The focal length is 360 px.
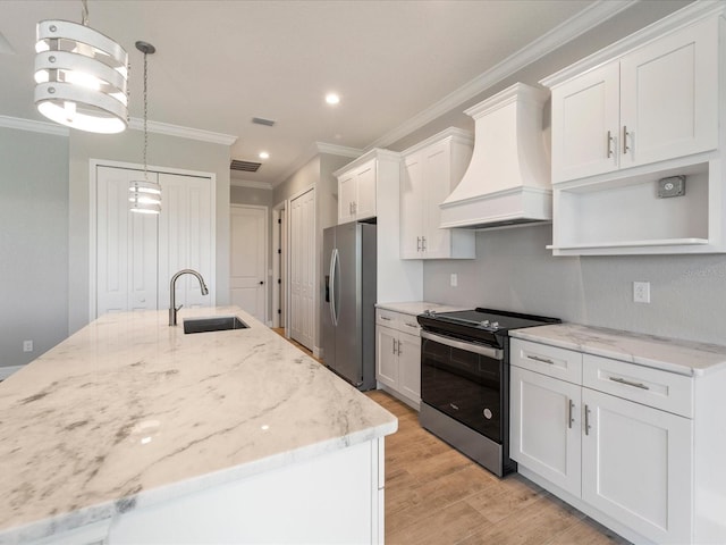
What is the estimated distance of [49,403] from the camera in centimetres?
99

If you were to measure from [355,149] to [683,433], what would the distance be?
436cm

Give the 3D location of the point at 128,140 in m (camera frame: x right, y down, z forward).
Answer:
(-2.54, -1.44, 3.89)

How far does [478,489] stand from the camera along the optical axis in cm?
208

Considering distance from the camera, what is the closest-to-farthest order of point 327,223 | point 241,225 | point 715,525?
point 715,525 → point 327,223 → point 241,225

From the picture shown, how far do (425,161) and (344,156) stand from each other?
185 centimetres

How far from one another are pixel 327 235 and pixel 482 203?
2.08 meters

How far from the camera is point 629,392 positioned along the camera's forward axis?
1.61 metres

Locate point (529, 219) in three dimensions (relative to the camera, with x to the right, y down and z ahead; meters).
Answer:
(1.13, -0.36, 2.43)

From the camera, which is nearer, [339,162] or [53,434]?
[53,434]

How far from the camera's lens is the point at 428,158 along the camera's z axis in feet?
10.9

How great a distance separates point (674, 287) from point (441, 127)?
2.42 meters

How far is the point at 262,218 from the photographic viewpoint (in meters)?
6.81

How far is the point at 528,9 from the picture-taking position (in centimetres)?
225

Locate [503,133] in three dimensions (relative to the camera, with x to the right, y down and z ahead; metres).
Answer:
(0.98, -0.98, 2.52)

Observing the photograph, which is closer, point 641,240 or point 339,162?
point 641,240

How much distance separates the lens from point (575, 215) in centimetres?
228

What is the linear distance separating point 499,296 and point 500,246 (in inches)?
15.9

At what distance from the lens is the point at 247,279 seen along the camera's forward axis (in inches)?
263

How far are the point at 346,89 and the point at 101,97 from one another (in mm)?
2440

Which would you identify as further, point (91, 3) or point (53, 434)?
point (91, 3)

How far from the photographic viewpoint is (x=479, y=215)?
261 cm

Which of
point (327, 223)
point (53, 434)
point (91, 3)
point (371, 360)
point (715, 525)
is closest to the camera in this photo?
point (53, 434)
